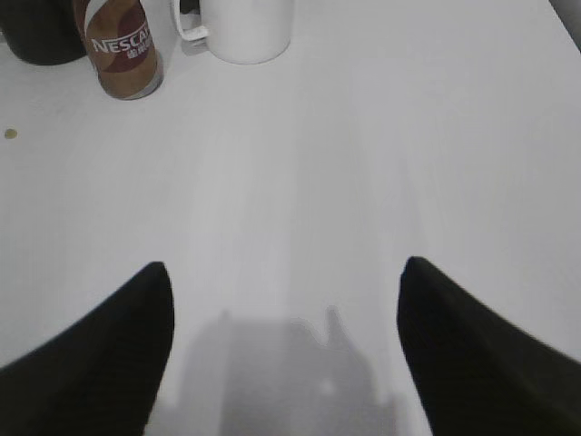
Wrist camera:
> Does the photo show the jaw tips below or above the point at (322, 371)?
above
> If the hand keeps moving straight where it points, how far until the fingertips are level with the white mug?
13.2 inches
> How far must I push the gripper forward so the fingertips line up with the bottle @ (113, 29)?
10.8 inches
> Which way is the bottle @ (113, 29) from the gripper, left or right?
left
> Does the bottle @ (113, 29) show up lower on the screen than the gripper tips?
no
